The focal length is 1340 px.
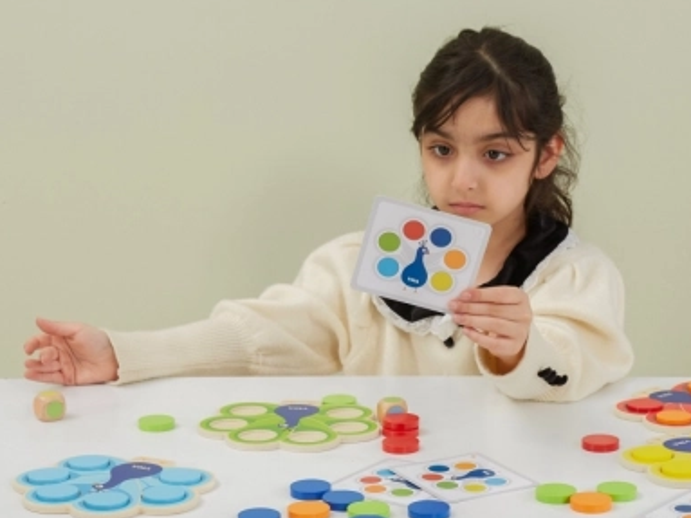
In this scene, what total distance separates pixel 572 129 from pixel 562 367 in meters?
0.72

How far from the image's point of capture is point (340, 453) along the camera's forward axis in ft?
4.28

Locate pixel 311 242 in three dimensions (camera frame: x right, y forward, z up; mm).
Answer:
(-57, 2255, 27)

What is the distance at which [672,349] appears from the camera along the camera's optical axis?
224 centimetres

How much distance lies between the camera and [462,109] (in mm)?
1719

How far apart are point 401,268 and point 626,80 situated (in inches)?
33.8

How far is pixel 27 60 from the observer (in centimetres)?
220

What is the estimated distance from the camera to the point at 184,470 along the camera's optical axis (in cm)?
122

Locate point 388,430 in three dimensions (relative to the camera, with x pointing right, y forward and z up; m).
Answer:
(0.04, 1.34, -0.17)

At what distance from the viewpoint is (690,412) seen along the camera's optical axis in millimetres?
1413

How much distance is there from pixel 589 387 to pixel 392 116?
808mm

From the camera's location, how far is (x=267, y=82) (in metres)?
2.18

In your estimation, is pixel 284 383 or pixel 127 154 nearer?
pixel 284 383

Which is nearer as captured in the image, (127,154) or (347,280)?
(347,280)

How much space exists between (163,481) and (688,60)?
129 cm

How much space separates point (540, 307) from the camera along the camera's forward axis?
64.4 inches

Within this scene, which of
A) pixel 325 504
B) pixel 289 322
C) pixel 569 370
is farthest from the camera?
pixel 289 322

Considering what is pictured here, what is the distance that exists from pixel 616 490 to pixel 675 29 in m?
1.18

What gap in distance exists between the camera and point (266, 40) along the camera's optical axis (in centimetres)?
217

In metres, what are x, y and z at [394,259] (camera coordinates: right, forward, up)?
(0.05, 1.46, 0.00)

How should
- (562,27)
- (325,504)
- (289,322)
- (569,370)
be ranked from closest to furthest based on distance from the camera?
(325,504) < (569,370) < (289,322) < (562,27)

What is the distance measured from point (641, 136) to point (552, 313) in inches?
25.8

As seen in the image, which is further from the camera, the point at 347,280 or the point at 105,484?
the point at 347,280
